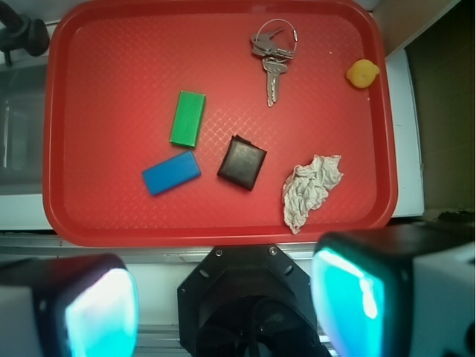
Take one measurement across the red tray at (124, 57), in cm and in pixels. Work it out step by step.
Actual span ≈ 41.2 cm
Opposite edges: (45, 123), (391, 123)
Apparent span = 391 − 45 = 346 px
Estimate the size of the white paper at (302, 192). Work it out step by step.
Actual span ≈ 9.0 cm
Opposite edges: (284, 216), (331, 156)
Apparent span = √((331 − 284)² + (216 − 156)²) = 76 px
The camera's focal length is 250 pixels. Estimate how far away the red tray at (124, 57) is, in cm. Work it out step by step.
Depth = focal length × actual span ÷ apparent span = 250 × 41.2 ÷ 346 = 29.8 cm
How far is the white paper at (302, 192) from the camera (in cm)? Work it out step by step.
Depth = focal length × actual span ÷ apparent span = 250 × 9.0 ÷ 76 = 29.6 cm
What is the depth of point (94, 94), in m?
0.29
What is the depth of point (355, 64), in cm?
28.5
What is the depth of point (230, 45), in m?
0.30
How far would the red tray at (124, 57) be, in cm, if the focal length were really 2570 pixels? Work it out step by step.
Depth = focal length × actual span ÷ apparent span = 2570 × 41.2 ÷ 346 = 306.0 cm
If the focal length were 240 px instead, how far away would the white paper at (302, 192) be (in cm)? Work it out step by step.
Depth = focal length × actual span ÷ apparent span = 240 × 9.0 ÷ 76 = 28.4 cm
